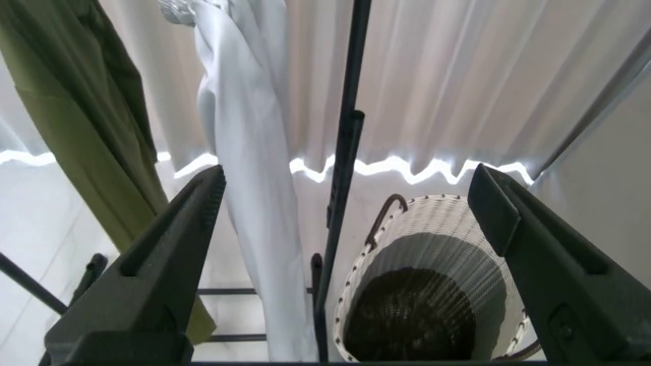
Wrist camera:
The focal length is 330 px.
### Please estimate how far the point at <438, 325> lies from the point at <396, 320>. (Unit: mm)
Roughly 131 mm.

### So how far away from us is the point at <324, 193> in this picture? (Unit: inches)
Roughly 54.8 in.

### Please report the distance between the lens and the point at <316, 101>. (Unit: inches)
Roughly 48.5 in.

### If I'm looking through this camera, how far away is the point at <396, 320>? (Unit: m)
Roughly 1.011 m.

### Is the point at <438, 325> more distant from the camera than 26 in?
Yep.

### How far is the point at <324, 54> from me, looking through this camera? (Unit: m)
Roughly 1.116 m.

